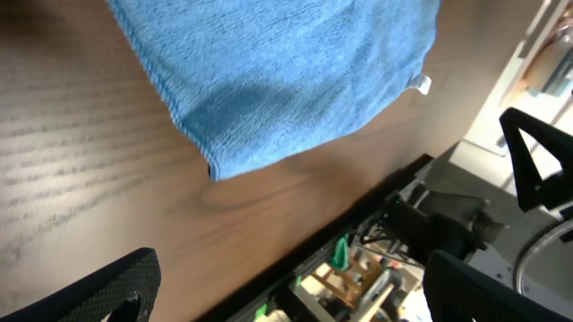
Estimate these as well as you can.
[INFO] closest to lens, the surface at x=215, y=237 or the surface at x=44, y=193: the surface at x=44, y=193
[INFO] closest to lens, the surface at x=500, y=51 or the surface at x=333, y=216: the surface at x=333, y=216
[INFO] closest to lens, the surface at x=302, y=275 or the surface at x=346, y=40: the surface at x=346, y=40
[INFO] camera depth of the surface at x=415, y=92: 39.3 cm
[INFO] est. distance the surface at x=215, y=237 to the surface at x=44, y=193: 13.2 cm
